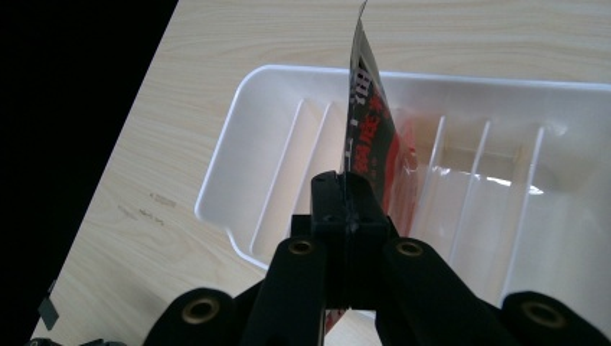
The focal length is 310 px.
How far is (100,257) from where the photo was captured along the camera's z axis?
40.7cm

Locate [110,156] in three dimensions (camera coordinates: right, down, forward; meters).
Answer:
(-0.283, -0.024, 0.453)

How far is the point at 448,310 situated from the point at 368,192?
0.147 ft

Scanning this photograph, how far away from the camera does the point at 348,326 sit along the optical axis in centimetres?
24.7

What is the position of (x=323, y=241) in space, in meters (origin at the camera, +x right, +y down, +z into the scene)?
(0.005, 0.017, 0.078)

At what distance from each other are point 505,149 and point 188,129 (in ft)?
1.105

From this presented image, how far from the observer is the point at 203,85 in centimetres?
40.0

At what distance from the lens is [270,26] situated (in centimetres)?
37.3

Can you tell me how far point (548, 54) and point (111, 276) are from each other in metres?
0.500

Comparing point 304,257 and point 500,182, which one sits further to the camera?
point 500,182

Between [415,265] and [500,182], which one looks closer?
[415,265]

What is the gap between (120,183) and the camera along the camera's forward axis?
0.426 meters

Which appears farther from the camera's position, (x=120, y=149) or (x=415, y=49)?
(x=120, y=149)

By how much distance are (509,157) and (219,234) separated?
26.8 centimetres

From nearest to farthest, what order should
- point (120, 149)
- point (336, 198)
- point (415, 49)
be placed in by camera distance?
1. point (336, 198)
2. point (415, 49)
3. point (120, 149)

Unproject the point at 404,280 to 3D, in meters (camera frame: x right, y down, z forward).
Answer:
(0.019, 0.021, 0.061)

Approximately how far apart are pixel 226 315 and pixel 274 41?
35.8 cm

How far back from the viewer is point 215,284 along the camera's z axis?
12.33 inches

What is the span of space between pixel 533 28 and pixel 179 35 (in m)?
0.429

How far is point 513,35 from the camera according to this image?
247mm

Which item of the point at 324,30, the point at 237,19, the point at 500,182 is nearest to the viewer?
the point at 500,182

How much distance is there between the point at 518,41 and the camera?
24.4 centimetres

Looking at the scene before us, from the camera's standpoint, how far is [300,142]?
0.252m
